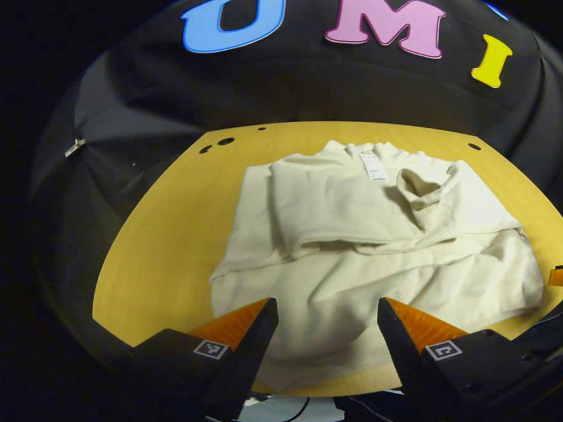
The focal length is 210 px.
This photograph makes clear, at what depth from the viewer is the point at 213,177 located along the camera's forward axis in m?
0.436

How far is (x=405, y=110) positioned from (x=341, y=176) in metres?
0.454

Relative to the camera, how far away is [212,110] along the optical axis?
0.597m

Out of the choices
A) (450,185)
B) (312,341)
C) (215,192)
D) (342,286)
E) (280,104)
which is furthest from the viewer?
(280,104)

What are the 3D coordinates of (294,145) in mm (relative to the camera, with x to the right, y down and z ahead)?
(27, -194, 504)

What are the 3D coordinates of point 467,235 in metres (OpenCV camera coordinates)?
(0.267, 0.042, 0.201)

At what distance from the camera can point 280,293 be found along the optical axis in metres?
0.206

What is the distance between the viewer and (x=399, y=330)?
3.02 inches

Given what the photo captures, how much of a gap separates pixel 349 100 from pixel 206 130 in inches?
20.55

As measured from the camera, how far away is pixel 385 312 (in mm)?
105

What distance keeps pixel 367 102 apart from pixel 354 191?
463 mm

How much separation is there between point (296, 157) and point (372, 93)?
0.381 meters

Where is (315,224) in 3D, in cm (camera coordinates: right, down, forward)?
(3.6, 1.6, 21.6)

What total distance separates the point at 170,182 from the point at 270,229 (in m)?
0.347

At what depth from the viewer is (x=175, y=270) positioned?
0.258 metres

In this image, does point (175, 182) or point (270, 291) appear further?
point (175, 182)

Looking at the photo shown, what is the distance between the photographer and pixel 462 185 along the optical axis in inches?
9.47

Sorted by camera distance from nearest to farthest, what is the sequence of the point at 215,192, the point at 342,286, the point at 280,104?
the point at 342,286 → the point at 215,192 → the point at 280,104

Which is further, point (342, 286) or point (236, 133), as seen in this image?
point (236, 133)

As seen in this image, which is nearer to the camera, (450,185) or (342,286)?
(342,286)

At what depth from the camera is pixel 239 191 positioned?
0.377 metres

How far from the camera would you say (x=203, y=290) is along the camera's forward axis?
0.228 m

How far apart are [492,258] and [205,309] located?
364mm
